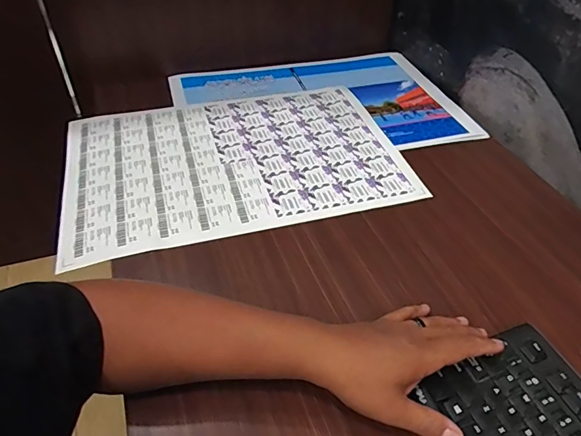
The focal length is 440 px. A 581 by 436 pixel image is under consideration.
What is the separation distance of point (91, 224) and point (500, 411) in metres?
0.491

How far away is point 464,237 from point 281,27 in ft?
1.857

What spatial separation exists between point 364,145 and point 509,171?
22.0cm

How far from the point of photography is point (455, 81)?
31.49 inches

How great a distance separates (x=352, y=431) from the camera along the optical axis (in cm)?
37.8

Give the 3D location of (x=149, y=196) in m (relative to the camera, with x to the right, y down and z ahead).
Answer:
(-0.189, -0.029, 0.587)

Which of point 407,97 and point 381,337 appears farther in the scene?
point 407,97

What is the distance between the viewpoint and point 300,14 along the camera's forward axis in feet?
2.833

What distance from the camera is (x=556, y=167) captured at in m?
0.639

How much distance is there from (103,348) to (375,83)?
68.3cm

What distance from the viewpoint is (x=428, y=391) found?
387mm

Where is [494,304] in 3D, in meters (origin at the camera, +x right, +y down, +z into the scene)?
(0.234, 0.099, 0.501)

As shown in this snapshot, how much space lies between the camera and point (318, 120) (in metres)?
0.741

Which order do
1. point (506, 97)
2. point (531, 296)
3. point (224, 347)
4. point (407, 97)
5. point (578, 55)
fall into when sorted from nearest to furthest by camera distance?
point (224, 347), point (531, 296), point (578, 55), point (506, 97), point (407, 97)

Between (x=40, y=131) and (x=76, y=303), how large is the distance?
467 millimetres

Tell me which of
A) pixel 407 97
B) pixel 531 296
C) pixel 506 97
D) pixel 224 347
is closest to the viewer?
pixel 224 347

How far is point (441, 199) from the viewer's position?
23.40 inches

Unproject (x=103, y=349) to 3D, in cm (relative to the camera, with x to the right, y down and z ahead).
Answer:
(-15.3, 10.8, 35.8)

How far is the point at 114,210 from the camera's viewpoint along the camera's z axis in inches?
22.41

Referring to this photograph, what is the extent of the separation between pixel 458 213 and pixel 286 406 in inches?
13.39

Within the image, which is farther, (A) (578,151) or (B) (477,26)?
(B) (477,26)

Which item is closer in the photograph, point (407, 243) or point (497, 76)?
point (407, 243)

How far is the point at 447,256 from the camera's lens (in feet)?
1.760
